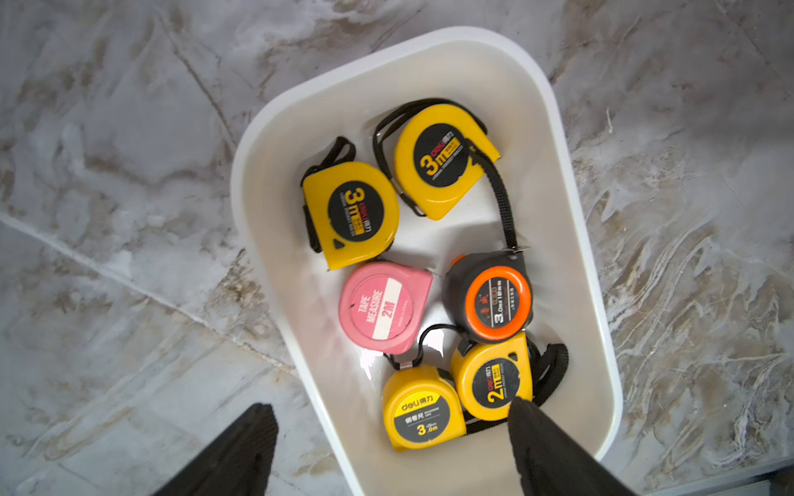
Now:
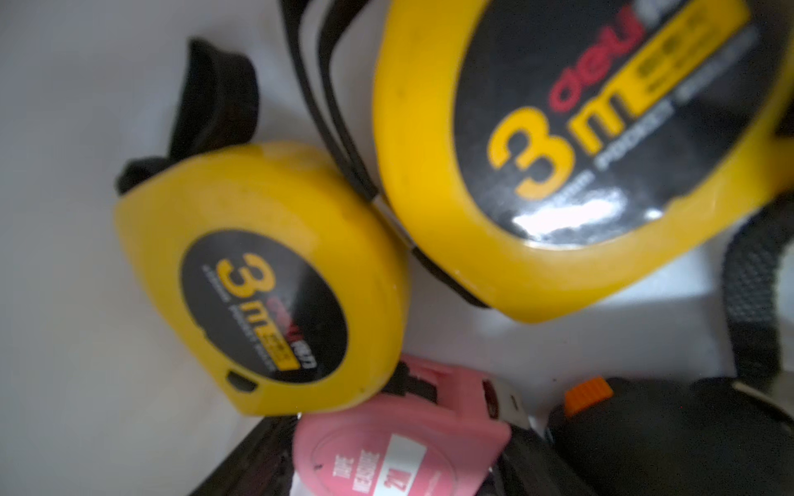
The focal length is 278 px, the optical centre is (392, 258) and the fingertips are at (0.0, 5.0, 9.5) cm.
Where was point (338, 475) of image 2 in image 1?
[361, 310]
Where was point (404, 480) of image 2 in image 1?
[391, 309]
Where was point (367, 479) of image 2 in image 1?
[374, 311]
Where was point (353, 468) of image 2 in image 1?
[369, 304]
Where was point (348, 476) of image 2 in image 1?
[366, 310]
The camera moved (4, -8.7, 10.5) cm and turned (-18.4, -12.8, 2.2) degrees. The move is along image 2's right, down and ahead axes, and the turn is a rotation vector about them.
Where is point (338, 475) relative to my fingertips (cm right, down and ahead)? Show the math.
Same point in image 1: (361, 310)
Lens distortion: small
Without the rotation = (361, 310) rotated by (18.4, 12.8, -2.2) degrees = (424, 219)
Disparity in y = 219 - 475 = -256 px
Pixels from centre = 219 - 258 = -39 px
Depth = (focal length * move down - pixels from centre * move ahead) / disparity = (278 * (-8.7) - (-39) * 10.5) / (-256) = (-2418.6 - (-409.5)) / (-256) = -2009.1 / (-256) = 7.8 cm
Right of the camera ≈ -1.5 cm
Down from the camera ≈ 5.7 cm
Offset = (right, down, depth) - fingertips = (-1.5, 5.7, 7.8) - (0.0, 5.0, 9.5) = (-1.5, 0.7, -1.7) cm
Between the fingers? yes
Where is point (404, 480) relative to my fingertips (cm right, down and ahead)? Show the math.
Same point in image 1: (391, 309)
Lens distortion: small
Without the rotation = (391, 309) rotated by (18.4, 12.8, -2.2) degrees = (455, 217)
Disparity in y = 217 - 480 = -263 px
Pixels from centre = 217 - 258 = -41 px
Depth = (focal length * move down - pixels from centre * move ahead) / disparity = (278 * (-8.7) - (-41) * 10.5) / (-263) = (-2418.6 - (-430.5)) / (-263) = -1988.1 / (-263) = 7.6 cm
Right of the camera ≈ 0.3 cm
Down from the camera ≈ 5.6 cm
Offset = (right, down, depth) - fingertips = (0.3, 5.6, 7.6) - (0.0, 5.0, 9.5) = (0.3, 0.6, -1.9) cm
Between the fingers? yes
